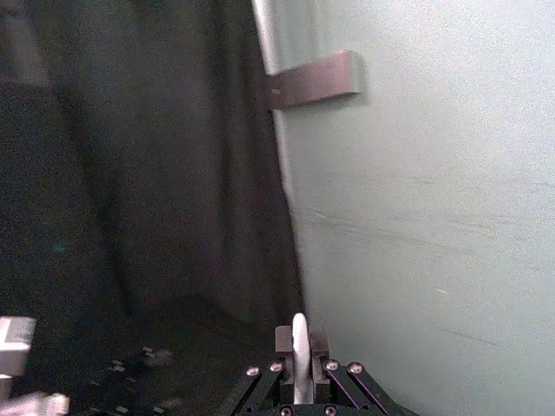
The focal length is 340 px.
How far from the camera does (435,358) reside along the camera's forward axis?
778mm

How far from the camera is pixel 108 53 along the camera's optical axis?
763 mm

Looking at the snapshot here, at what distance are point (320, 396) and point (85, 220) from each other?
2.646 ft

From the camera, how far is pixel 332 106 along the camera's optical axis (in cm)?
81.7

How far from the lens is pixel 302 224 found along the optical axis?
992 millimetres

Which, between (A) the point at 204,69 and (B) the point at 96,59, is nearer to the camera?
(B) the point at 96,59

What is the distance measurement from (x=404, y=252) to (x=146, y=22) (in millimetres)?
799

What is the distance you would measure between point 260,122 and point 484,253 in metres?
0.611

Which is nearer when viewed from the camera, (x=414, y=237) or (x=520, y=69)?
(x=520, y=69)

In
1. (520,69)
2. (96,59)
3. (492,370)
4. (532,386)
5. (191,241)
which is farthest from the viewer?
(191,241)

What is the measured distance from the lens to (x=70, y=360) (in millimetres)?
729

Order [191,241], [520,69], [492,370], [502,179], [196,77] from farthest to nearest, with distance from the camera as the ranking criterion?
[191,241], [196,77], [492,370], [502,179], [520,69]

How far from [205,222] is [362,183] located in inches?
17.03

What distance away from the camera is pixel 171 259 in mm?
925

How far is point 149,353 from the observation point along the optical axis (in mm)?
484

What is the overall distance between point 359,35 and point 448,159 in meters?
0.322

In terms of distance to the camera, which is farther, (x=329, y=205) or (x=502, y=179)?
(x=329, y=205)

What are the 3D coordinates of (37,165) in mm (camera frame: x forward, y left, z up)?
(717, 507, 92)

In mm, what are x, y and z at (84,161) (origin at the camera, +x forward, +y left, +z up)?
(770, 437, 107)

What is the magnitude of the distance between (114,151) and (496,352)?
0.934 meters

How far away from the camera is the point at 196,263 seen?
96.1 centimetres

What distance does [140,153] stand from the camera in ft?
2.745

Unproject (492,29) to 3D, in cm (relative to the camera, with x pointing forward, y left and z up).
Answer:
(55.6, -35.4, 29.6)
